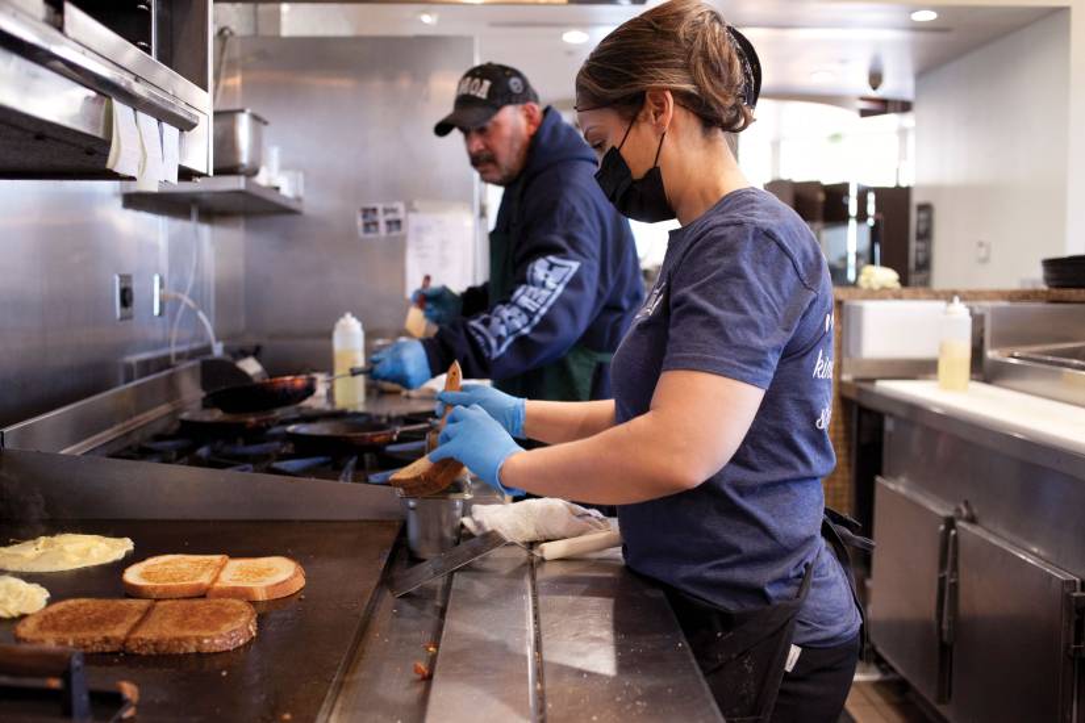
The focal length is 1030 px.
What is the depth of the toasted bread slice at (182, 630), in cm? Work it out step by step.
Edges: (130, 632), (257, 627)
Real size ~ 15.0 cm
Apparent size = sqrt((257 - 130)**2 + (632 - 627)**2) = 127 px
Depth = focal length * real size / apparent size = 1030 * 15.0 / 127 = 121.7 cm
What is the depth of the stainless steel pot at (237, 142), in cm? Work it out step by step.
Edges: (240, 108), (240, 176)
Real size ~ 21.8 cm
Apparent size = 176 - 108 = 68 px
Depth = focal length * real size / apparent size = 1030 * 21.8 / 68 = 330.2 cm
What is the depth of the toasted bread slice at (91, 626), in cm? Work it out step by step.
Edges: (14, 626), (136, 625)
Real size ~ 14.5 cm
Apparent size = sqrt((136 - 14)**2 + (626 - 625)**2) = 122 px
Depth = focal length * real size / apparent size = 1030 * 14.5 / 122 = 122.4 cm
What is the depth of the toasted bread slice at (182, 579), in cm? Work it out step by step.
Edges: (121, 577), (218, 576)
Real size ~ 13.3 cm
Apparent size = sqrt((218 - 121)**2 + (577 - 576)**2) = 97 px
Depth = focal length * real size / apparent size = 1030 * 13.3 / 97 = 141.2 cm
